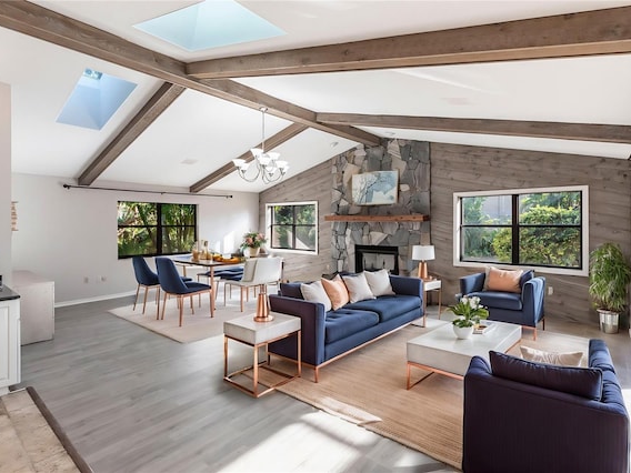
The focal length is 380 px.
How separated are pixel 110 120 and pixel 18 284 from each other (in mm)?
2384

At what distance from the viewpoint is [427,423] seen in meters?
2.75

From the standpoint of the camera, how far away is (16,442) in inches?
104

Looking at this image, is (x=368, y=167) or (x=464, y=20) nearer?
(x=464, y=20)

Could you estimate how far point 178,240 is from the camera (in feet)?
28.4

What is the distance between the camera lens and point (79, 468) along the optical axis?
2339mm

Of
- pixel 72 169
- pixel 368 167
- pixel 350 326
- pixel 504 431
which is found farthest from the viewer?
pixel 368 167

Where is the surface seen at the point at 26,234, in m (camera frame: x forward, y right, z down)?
(6.42, -4.72, -0.03)

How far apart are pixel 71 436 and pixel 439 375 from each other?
3.02m

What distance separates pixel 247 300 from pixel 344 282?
2.82 metres

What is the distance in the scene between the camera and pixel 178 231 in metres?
8.64

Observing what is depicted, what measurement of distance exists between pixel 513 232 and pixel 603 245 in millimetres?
1311

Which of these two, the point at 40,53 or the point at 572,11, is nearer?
the point at 572,11

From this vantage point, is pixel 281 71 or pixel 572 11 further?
pixel 281 71

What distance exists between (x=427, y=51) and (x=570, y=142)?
3.26 m

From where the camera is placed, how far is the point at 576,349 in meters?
4.34

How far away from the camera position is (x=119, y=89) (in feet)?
16.6

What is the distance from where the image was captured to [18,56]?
3.57m

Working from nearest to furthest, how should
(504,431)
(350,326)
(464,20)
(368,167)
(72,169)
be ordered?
1. (504,431)
2. (464,20)
3. (350,326)
4. (72,169)
5. (368,167)

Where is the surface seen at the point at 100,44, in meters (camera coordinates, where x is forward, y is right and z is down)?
(3.25, -1.79, -1.60)

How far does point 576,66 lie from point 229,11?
8.84ft

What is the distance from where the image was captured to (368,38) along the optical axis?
9.35ft

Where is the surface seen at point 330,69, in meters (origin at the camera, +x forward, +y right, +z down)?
(3.25, 0.13, -1.43)
